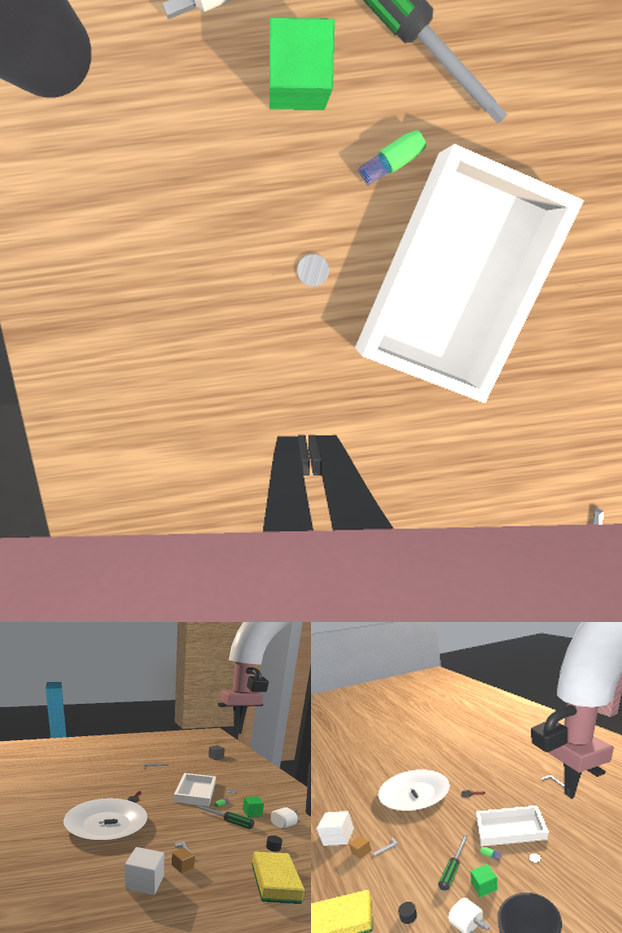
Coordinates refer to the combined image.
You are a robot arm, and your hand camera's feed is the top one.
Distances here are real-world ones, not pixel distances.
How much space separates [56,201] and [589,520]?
411 millimetres

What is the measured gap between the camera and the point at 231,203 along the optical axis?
0.769 feet

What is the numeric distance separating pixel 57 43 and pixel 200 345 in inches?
6.76

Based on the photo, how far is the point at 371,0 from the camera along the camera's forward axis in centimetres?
21.5

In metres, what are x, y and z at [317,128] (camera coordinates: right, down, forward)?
(0.003, -0.108, 0.234)

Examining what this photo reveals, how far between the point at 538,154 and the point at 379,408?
0.184 meters

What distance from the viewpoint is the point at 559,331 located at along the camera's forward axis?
269 mm

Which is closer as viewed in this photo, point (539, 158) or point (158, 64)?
point (158, 64)

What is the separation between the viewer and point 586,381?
0.276m

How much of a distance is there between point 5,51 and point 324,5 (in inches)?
6.50

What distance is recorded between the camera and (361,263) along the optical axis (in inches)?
9.78

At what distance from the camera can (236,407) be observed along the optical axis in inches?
9.97

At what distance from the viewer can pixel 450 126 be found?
0.242 m

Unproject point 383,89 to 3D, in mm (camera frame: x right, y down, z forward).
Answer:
(41, -129, 235)

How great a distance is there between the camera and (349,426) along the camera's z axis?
26.3 cm
